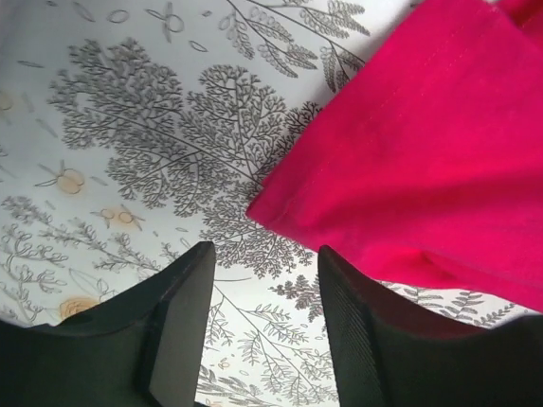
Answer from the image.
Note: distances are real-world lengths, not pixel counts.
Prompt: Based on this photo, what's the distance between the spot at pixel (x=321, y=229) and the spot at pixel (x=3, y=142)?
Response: approx. 6 inches

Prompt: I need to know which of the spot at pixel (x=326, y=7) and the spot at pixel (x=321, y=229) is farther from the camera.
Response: the spot at pixel (x=321, y=229)

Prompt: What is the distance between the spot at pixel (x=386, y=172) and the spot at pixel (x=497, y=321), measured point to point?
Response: approx. 6 inches

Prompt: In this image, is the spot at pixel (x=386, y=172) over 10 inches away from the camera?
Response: no

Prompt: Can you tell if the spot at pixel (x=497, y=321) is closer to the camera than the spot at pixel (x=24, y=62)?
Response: no

